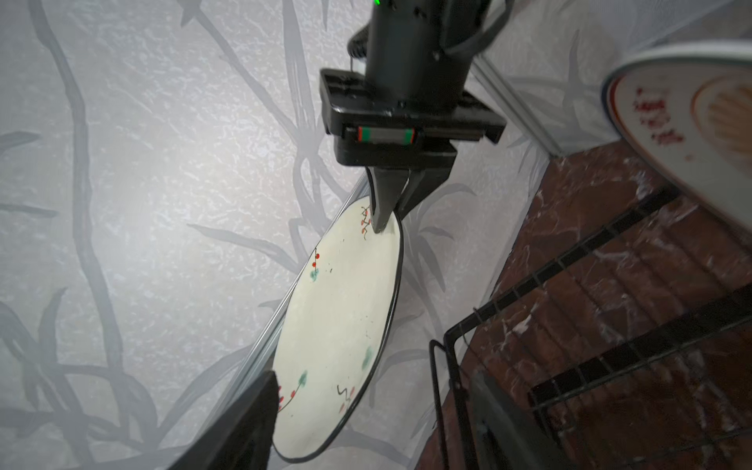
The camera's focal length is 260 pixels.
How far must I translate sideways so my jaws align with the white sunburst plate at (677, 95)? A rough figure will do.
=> Roughly 157 mm right.
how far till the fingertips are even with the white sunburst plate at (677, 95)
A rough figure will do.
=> Approx. 89 mm.
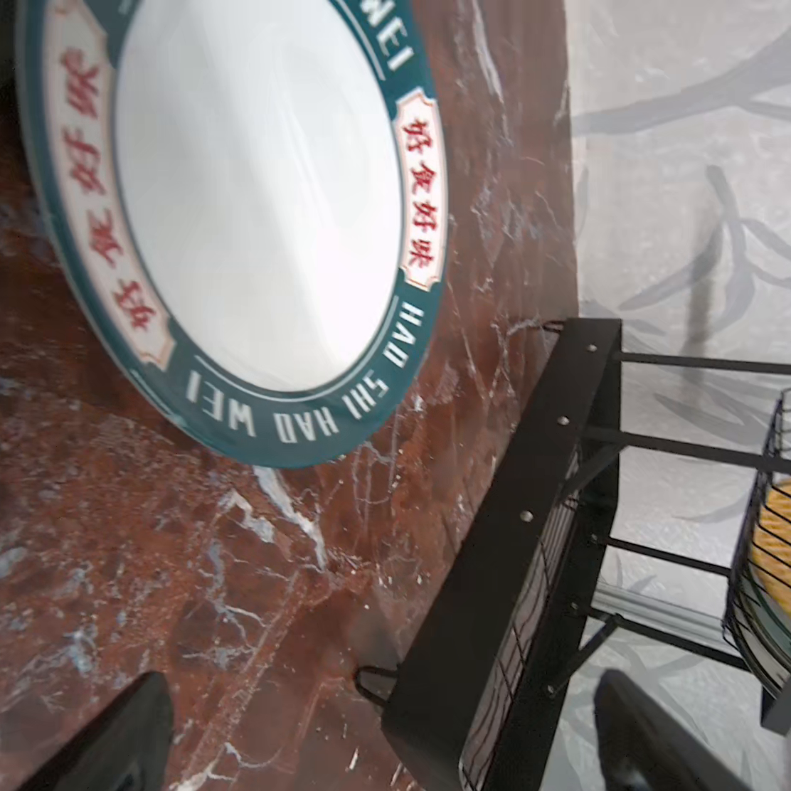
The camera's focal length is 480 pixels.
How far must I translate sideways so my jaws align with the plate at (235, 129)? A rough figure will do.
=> Roughly 52 mm left.
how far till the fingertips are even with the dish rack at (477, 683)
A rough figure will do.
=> Approx. 115 mm.
